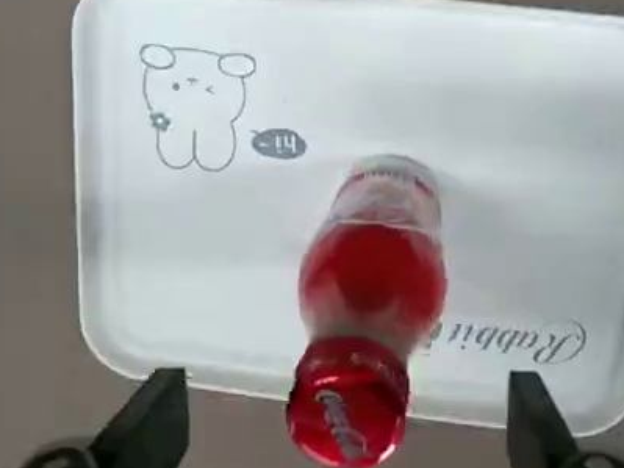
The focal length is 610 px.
Question: Determine whether the red Coca-Cola bottle near 357,304 or pixel 534,298 is closer to the camera.
Answer: the red Coca-Cola bottle near 357,304

Question: Give me the direct distance from pixel 144,157 to the red Coca-Cola bottle near 357,304.
Answer: around 7.8 inches

Question: What is the distance between pixel 246,443 and pixel 587,107, measured point to point?
Answer: around 10.7 inches

